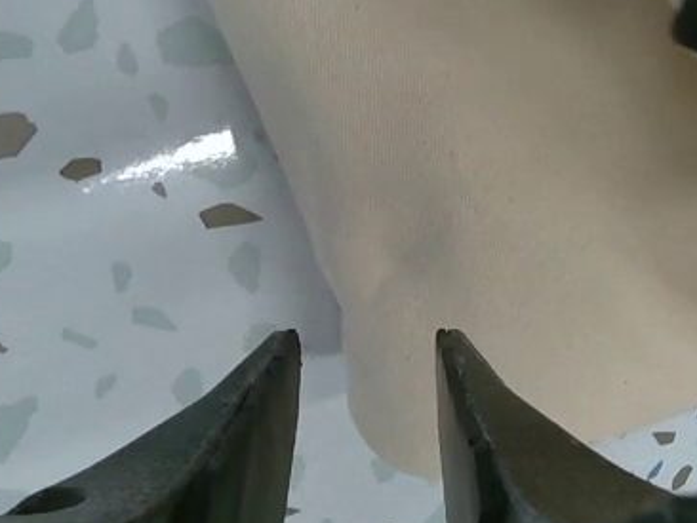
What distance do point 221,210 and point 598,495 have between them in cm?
16.5

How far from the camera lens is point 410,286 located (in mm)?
157

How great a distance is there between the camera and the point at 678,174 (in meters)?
0.163

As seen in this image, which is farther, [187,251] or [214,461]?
[187,251]

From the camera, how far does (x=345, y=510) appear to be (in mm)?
291

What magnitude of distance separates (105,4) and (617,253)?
138mm

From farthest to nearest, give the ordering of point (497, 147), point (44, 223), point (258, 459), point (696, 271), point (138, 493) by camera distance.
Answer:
point (44, 223) > point (696, 271) > point (497, 147) > point (258, 459) > point (138, 493)

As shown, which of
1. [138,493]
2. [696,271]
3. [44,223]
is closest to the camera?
[138,493]

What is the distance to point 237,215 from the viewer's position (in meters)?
0.222

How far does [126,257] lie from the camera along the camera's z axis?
8.47 inches

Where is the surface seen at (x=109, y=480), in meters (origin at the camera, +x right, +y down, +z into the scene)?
(-0.025, 0.023, 0.081)

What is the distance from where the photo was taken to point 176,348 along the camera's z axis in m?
0.233

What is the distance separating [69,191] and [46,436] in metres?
0.077

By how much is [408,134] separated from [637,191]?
55mm

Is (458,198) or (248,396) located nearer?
(248,396)

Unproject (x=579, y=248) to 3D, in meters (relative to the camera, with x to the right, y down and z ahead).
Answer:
(0.051, -0.003, 0.161)

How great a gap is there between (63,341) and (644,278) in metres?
0.159

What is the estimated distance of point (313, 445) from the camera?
0.271 m

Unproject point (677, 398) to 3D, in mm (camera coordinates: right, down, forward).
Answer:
(88, 37, 193)

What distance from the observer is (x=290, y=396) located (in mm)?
136

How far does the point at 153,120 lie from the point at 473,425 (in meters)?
0.139

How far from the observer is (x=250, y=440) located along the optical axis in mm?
97

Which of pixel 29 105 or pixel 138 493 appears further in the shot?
pixel 29 105
